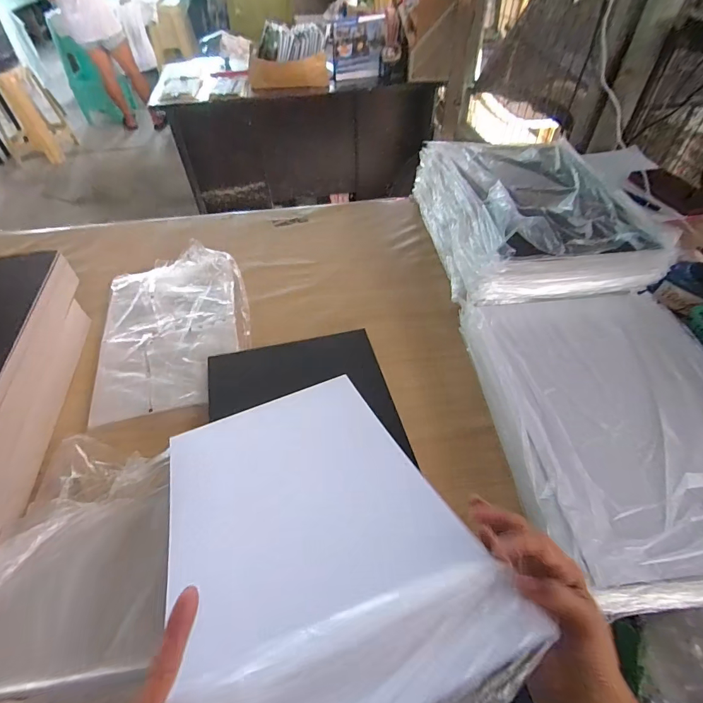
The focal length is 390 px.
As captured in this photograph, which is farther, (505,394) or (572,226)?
(572,226)

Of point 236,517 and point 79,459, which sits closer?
point 236,517

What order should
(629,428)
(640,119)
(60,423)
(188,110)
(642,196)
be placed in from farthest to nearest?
(188,110)
(640,119)
(642,196)
(60,423)
(629,428)

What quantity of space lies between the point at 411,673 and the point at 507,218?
22.34 inches

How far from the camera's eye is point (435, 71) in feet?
6.884

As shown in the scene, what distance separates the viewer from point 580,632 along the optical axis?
0.282 m

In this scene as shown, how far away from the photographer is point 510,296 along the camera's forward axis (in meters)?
0.627

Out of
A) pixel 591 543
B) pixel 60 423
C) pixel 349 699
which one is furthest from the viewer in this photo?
pixel 60 423

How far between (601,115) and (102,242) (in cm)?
129.0

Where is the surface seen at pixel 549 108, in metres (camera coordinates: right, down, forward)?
(0.653, -0.801, 1.266)

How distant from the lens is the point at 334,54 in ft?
7.013

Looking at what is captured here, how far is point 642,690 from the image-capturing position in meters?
0.867

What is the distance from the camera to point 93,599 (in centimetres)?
42.4

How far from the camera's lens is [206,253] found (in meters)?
0.778

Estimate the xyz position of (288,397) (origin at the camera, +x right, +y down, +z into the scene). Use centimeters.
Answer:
(-9.3, 6.8, 56.8)

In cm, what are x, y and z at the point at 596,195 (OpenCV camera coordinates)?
(44.3, -28.3, 69.5)

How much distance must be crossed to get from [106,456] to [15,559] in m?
0.137

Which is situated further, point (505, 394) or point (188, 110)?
point (188, 110)

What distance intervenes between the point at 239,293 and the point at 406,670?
2.104 feet

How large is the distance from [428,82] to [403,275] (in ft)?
6.533

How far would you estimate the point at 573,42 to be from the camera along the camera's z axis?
1108 millimetres

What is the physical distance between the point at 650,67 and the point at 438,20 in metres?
1.496

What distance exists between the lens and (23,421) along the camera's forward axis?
1.692 ft
